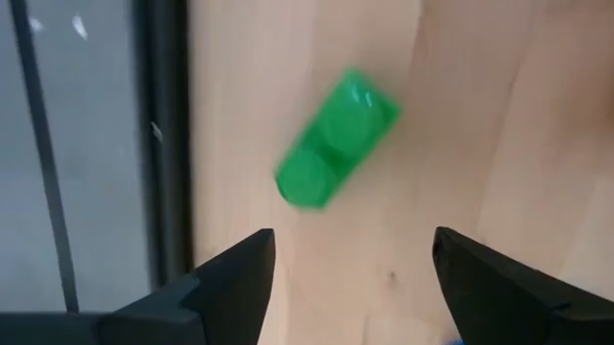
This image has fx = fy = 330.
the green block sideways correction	Left: 0.1 cm.
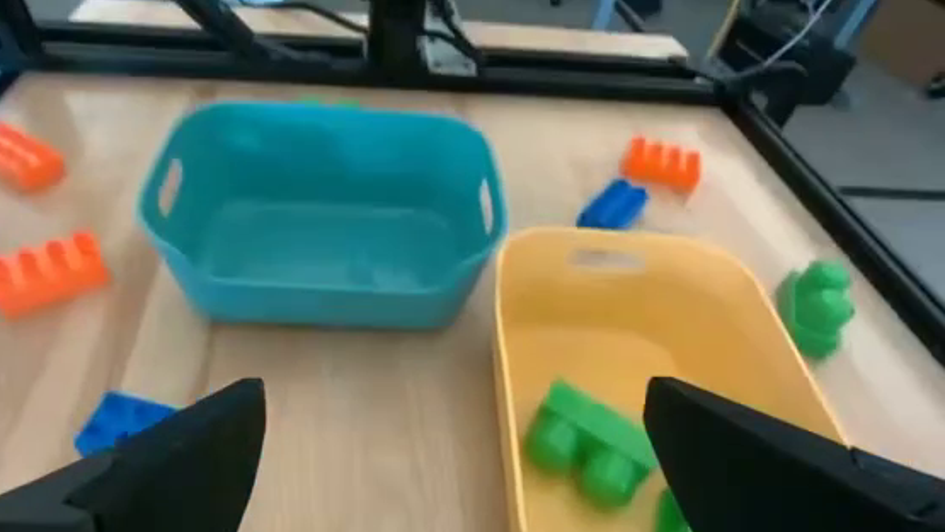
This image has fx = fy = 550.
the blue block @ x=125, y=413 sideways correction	Left: 14.8 cm.
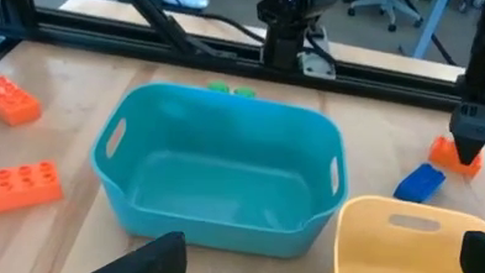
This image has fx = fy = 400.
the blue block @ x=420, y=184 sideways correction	Right: 13.7 cm.
